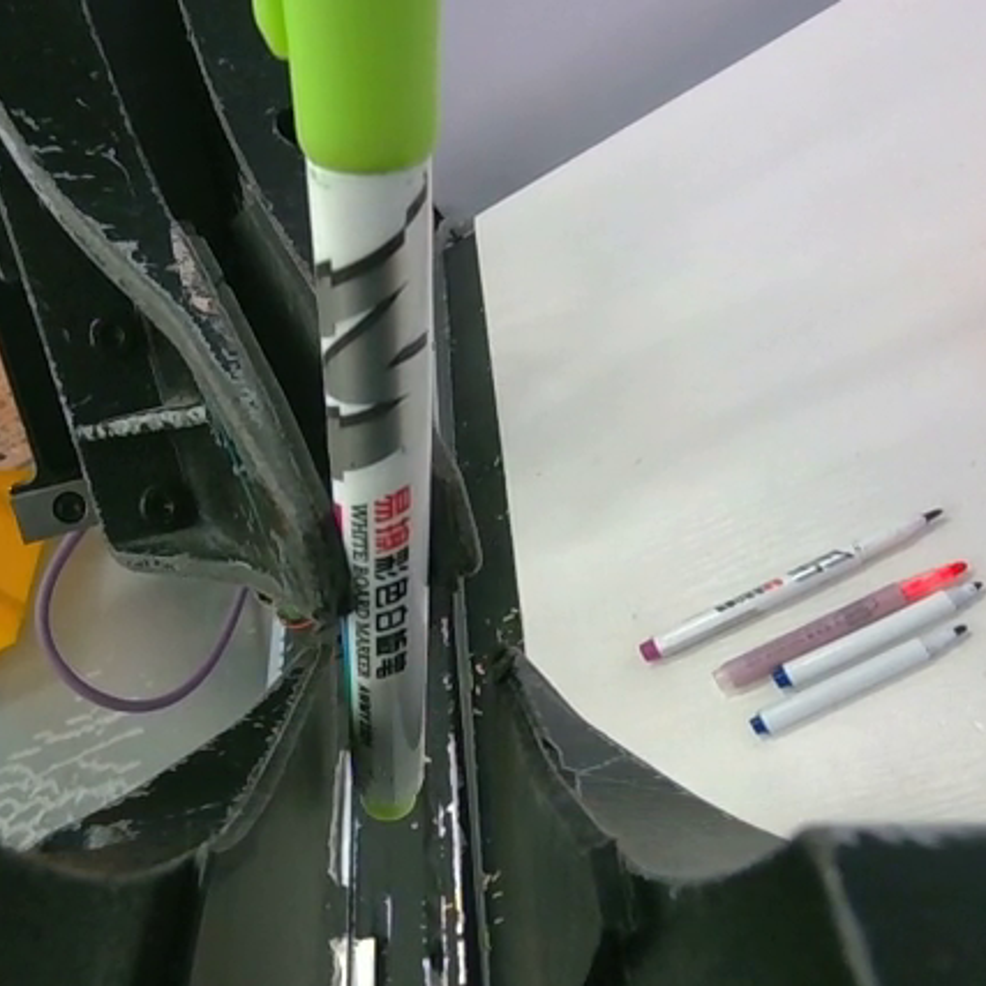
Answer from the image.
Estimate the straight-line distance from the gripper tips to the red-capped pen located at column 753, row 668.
Close to 26.6 cm.
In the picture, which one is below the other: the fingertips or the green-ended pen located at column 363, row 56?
In the picture, the fingertips are below the green-ended pen located at column 363, row 56.
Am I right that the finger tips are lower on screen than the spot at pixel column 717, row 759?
No.
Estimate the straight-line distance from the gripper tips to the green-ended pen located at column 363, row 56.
Close to 10.2 cm.
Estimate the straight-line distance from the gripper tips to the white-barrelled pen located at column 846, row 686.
Close to 26.5 cm.
